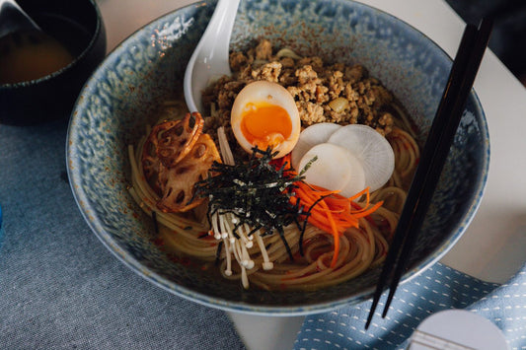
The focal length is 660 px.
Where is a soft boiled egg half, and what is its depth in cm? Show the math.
Pixel: (265, 118)
Edges: (244, 88), (289, 151)
Size in the image = √((289 − 244)² + (151 − 88)²) = 77 px
Physical size ≈ 5.3 cm
Distance = focal length × physical size ÷ size in the image = 660 × 5.3 ÷ 77 = 45.4 cm
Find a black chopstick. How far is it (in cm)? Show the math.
Pixel: (433, 158)
Edges: (368, 326), (484, 19)
Size in the image = √((484 − 368)² + (326 − 19)²) = 328 px
Physical size ≈ 19.1 cm
Distance = focal length × physical size ÷ size in the image = 660 × 19.1 ÷ 328 = 38.4 cm
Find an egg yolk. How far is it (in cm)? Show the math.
Pixel: (265, 124)
Edges: (241, 117), (291, 132)
Size in the image = √((291 − 241)² + (132 − 117)²) = 52 px
Physical size ≈ 3.6 cm
Distance = focal length × physical size ÷ size in the image = 660 × 3.6 ÷ 52 = 45.7 cm
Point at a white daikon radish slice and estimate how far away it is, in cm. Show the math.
Pixel: (367, 152)
Edges: (344, 126), (389, 177)
Size in the image = √((389 − 344)² + (177 − 126)²) = 68 px
Physical size ≈ 4.5 cm
Distance = focal length × physical size ÷ size in the image = 660 × 4.5 ÷ 68 = 43.7 cm
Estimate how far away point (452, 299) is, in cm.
40.8
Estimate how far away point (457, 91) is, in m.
0.39
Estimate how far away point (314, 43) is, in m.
0.49
